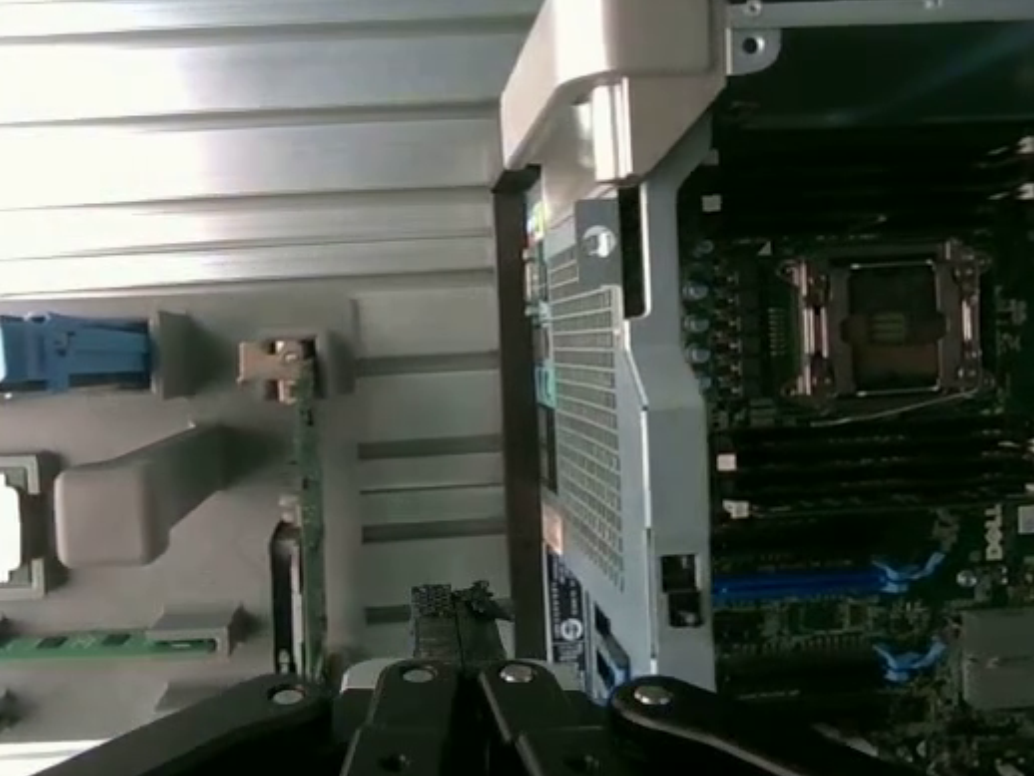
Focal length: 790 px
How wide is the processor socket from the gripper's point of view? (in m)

roughly 0.086m

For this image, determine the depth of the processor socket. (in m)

roughly 0.360m

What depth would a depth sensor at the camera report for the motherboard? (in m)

roughly 0.359m

